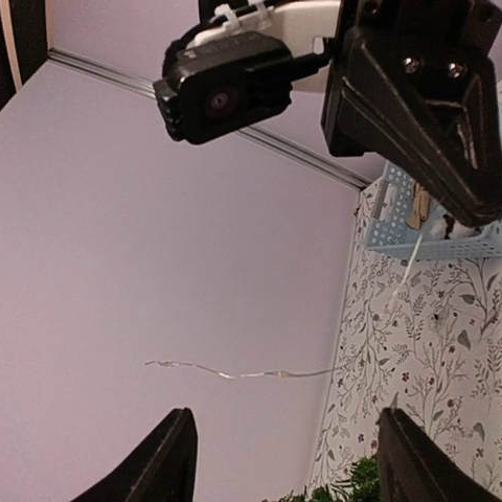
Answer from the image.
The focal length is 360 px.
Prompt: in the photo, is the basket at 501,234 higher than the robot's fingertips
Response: Yes.

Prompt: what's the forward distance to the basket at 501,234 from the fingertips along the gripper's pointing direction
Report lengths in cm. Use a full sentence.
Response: Ignoring sideways offset, the basket at 501,234 is ahead of the fingertips along the gripper's axis by 29.8 centimetres.

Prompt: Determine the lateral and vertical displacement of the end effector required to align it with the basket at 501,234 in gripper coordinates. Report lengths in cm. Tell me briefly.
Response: Move the gripper 26.9 centimetres right and 6.8 centimetres down.

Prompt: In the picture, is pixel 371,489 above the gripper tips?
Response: No.

